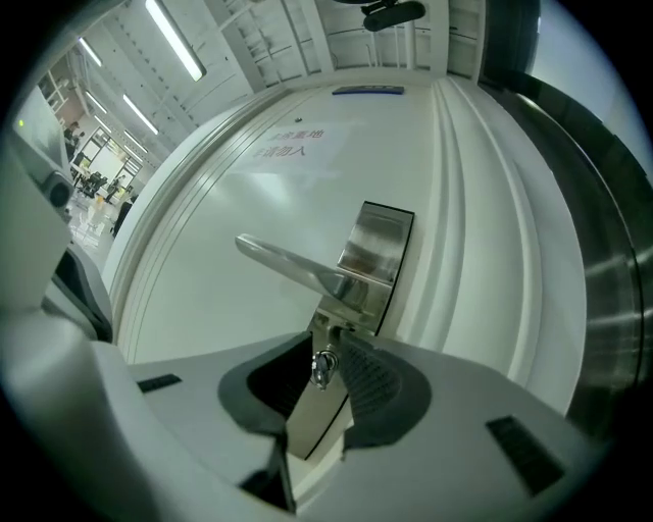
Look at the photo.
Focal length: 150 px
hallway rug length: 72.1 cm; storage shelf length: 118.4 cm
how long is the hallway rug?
the hallway rug is 72.1 cm long.
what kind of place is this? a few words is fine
indoors, at a white door
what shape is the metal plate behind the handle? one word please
rectangular
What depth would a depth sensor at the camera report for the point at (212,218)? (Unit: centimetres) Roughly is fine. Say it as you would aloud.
twenty-nine centimetres
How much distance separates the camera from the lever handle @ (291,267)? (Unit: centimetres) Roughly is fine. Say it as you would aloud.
twelve centimetres
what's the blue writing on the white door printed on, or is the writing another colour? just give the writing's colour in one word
red
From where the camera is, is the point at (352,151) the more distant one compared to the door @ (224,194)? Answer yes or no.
no
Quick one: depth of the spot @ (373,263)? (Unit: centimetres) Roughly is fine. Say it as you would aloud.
seventeen centimetres
